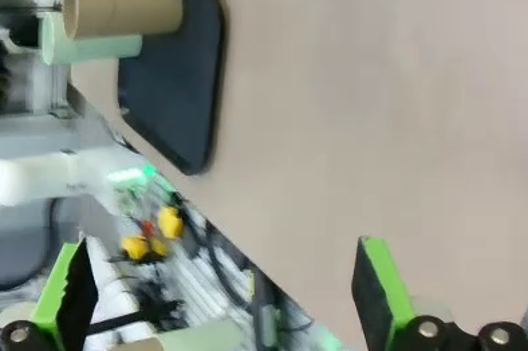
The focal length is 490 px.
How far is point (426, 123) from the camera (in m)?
0.353
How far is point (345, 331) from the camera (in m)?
0.438
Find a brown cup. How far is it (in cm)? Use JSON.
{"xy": [102, 8], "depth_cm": 60.2}
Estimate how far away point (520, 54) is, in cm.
27.8
